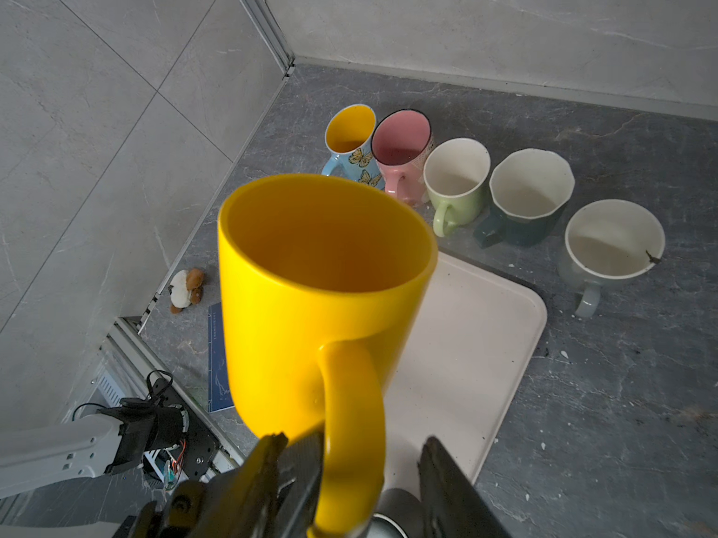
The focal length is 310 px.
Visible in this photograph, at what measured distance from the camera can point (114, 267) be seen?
665 mm

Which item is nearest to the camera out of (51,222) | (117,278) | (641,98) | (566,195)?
(566,195)

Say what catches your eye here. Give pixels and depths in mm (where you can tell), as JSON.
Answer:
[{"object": "yellow mug", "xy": [308, 300]}, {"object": "beige tray", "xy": [477, 339], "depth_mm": 433}]

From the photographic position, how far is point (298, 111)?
707mm

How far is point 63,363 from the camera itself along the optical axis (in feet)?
2.128

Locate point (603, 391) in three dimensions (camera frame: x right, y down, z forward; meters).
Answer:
(0.287, 0.134, 0.373)

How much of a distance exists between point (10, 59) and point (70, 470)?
554 millimetres

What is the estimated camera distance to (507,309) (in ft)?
1.415

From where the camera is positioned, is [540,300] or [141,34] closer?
[540,300]

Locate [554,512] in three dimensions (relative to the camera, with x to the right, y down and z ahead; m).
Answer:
(0.220, 0.255, 0.355)

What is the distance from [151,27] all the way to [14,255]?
455mm

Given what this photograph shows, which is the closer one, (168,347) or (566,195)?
(566,195)

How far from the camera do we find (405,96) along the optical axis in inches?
24.05

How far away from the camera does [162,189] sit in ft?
2.253

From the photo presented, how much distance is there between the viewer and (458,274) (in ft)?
1.539

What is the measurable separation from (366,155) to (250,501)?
0.455m

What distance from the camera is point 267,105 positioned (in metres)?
0.816

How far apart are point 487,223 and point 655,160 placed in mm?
240
